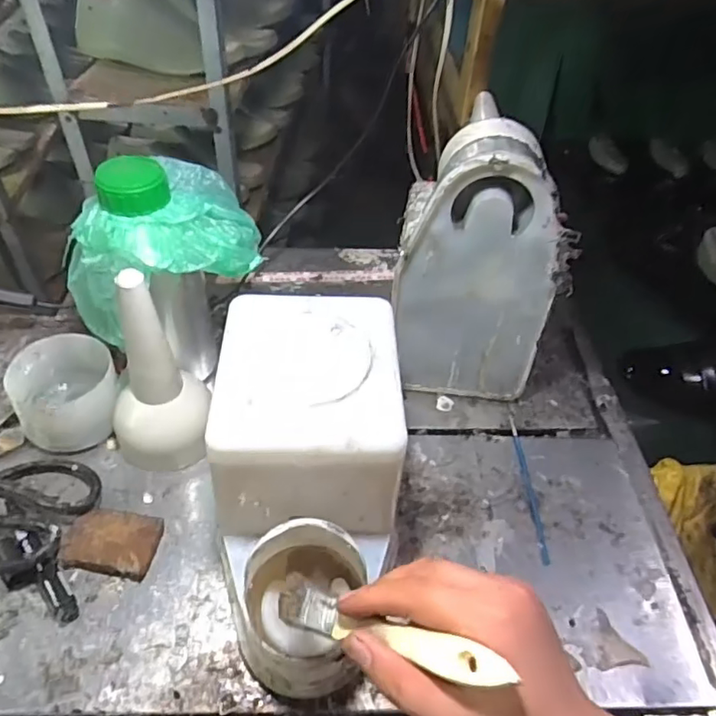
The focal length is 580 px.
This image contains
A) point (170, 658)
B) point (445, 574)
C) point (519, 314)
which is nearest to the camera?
point (445, 574)

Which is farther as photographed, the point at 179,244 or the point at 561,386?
the point at 561,386

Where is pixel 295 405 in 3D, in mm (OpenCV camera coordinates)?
(-41, 31, 387)

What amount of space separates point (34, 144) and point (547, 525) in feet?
3.778

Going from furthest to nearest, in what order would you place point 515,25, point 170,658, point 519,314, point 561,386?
point 515,25
point 561,386
point 519,314
point 170,658

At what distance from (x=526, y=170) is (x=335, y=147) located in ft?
5.398

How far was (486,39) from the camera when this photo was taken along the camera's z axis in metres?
0.987

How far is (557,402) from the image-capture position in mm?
611

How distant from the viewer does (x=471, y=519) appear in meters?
0.511

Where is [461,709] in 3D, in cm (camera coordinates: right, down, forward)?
(4.8, 16.4, 27.1)

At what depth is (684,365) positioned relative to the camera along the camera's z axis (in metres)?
0.678

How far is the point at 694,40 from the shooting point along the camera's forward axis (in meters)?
0.930

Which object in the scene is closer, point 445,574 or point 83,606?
point 445,574

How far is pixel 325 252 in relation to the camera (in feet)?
2.579

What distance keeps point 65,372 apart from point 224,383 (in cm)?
25.3

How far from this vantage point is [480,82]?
1.016m

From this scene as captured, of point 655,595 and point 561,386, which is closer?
point 655,595

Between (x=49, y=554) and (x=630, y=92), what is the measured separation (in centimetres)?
105.6

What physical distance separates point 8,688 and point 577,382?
0.574 meters

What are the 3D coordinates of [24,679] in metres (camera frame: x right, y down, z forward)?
(-0.233, 0.225, 0.406)

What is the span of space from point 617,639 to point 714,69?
92.0 cm

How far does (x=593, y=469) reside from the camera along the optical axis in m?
0.555

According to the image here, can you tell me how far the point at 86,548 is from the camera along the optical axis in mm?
460
